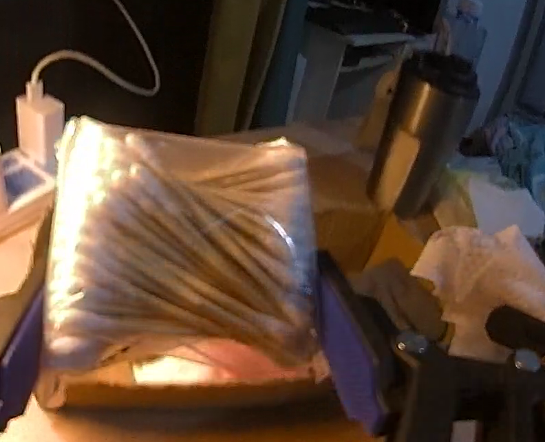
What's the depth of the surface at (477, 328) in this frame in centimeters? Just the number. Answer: 18.7
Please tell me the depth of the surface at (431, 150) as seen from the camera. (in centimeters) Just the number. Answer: 39.4
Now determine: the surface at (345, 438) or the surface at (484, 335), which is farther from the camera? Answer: surface at (345, 438)
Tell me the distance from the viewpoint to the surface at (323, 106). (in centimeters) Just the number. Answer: 122.8
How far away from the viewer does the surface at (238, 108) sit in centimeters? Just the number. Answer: 102.1
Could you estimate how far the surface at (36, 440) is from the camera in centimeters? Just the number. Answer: 19.2
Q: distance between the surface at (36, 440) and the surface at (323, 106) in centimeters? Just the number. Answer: 117.3
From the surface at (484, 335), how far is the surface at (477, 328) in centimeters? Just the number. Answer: 0.6
